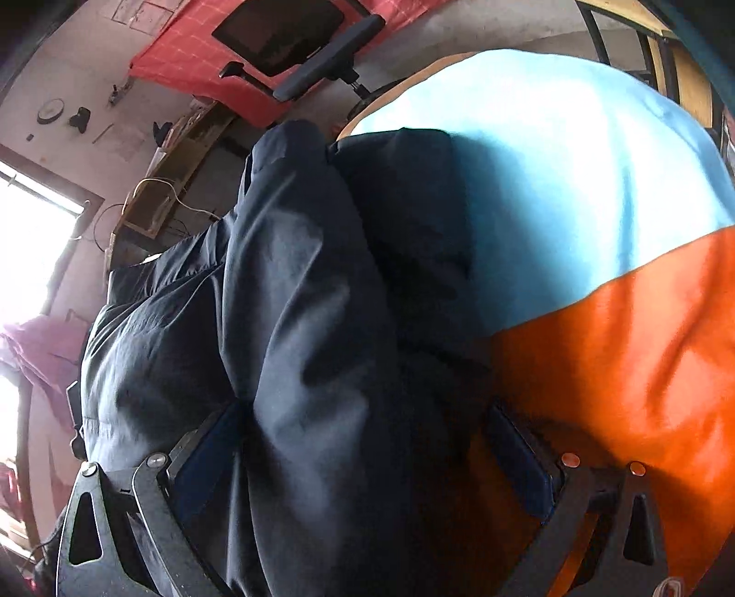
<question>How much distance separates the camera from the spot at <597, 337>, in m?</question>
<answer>That's 0.077m.</answer>
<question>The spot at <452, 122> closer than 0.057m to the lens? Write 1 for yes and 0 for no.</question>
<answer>0</answer>
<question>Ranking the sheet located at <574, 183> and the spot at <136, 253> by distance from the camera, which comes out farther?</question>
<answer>the spot at <136, 253></answer>
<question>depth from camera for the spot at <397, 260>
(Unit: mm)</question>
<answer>Somewhere near 108mm.</answer>
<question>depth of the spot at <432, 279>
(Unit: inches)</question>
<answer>It's 4.1in away.</answer>
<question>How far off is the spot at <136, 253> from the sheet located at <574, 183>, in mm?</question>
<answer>1082mm or so.</answer>
